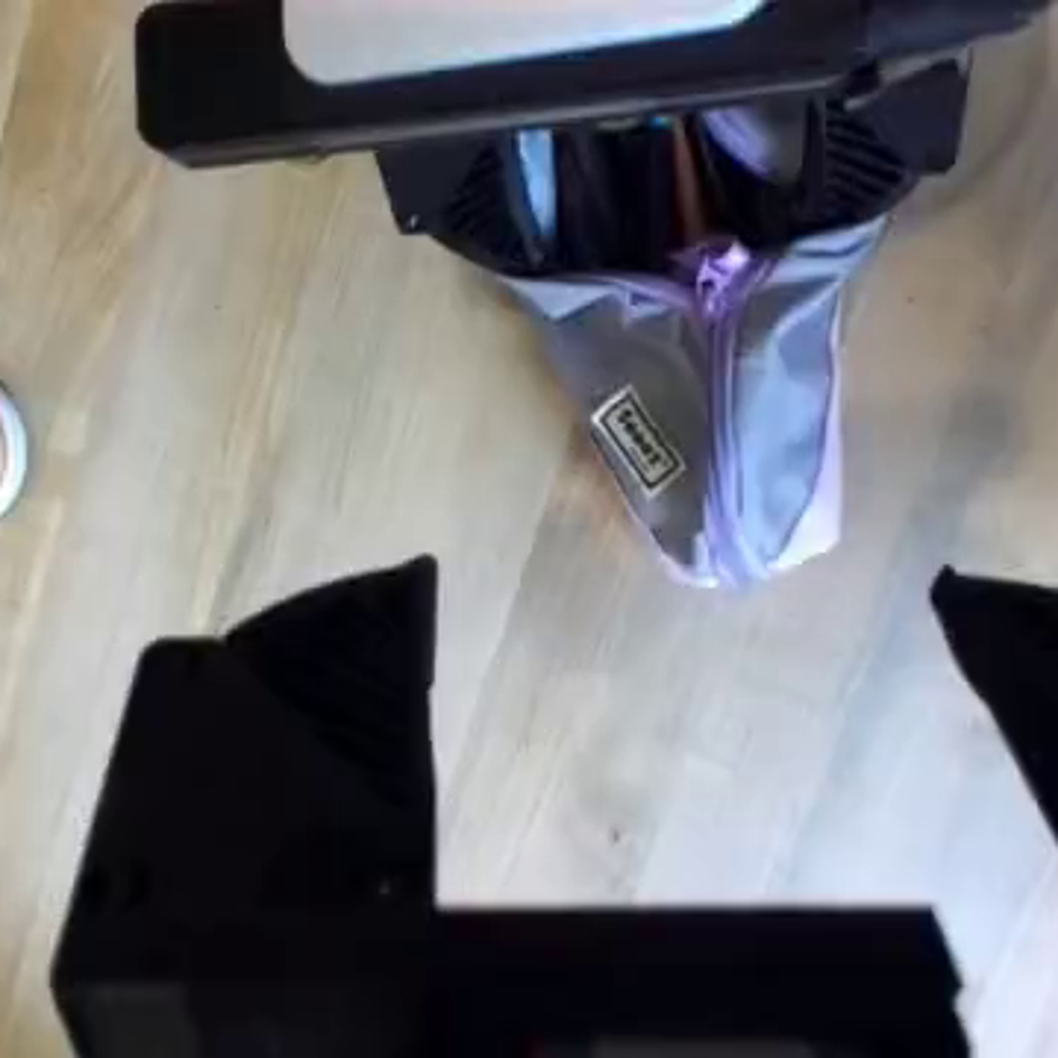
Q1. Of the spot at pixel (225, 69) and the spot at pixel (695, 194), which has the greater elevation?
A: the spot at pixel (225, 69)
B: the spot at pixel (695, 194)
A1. A

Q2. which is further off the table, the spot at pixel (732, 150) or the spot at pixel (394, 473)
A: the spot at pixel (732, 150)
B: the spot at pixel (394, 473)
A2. A

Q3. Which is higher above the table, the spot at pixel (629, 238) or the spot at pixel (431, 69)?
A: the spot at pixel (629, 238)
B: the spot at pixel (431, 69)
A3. B

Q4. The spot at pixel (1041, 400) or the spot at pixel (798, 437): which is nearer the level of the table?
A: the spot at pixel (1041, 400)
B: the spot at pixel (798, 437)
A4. A

